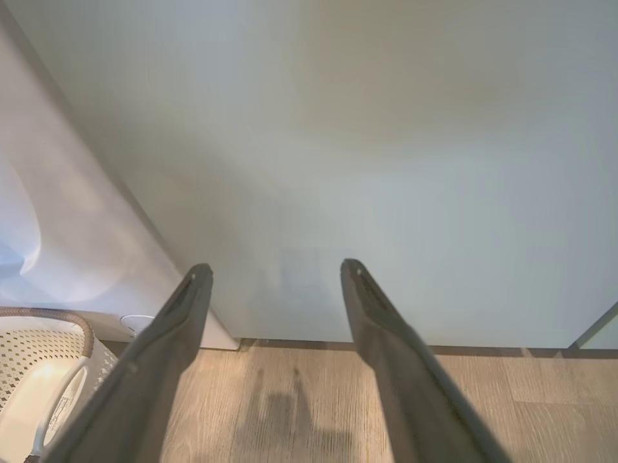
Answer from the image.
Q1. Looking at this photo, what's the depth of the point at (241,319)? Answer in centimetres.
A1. The camera is 37.8 cm from the point at (241,319).

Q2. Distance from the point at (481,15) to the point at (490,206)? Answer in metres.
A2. roughly 0.123 m

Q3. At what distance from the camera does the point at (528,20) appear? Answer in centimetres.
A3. The point at (528,20) sits about 14.3 cm away.

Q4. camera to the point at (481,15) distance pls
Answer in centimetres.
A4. Estimated at 14.2 cm.

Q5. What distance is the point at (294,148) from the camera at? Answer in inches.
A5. That's 7.8 in.

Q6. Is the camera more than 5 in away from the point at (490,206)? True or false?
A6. true

